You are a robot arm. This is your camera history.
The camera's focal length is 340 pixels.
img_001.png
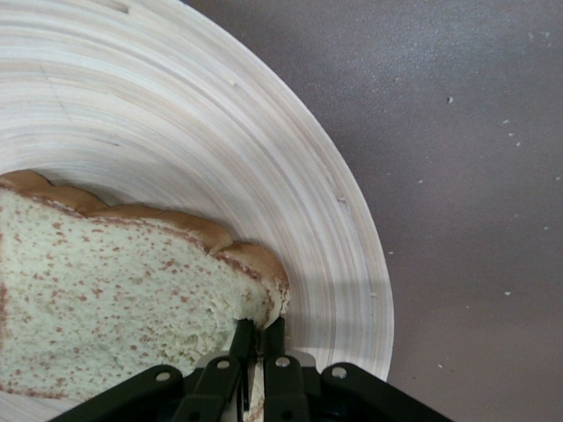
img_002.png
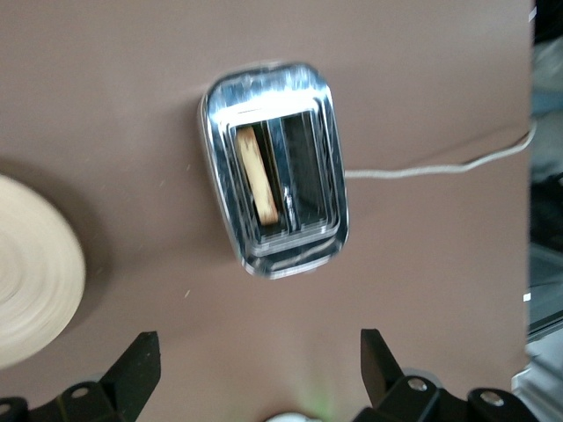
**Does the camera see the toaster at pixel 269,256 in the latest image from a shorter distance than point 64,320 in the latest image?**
yes

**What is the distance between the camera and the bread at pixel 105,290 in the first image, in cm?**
14.9 centimeters or so.

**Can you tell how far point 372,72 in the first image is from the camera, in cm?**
About 15.4 centimeters from the camera.

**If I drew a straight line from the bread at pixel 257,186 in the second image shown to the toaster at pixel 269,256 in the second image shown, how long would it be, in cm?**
Roughly 8.9 centimeters in a straight line.

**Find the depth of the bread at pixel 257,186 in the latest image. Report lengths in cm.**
The camera is 39.4 centimeters from the bread at pixel 257,186 in the latest image.

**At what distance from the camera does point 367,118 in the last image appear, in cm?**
I'd estimate 60.3 centimeters.

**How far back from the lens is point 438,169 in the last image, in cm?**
67.0 centimeters from the camera.

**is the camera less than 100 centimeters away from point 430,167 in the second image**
yes

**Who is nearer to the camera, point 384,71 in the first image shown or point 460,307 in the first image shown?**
point 384,71 in the first image shown

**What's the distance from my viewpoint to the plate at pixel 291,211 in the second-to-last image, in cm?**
14.5 centimeters.

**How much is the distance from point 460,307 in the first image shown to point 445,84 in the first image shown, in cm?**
I get 11.6 centimeters.

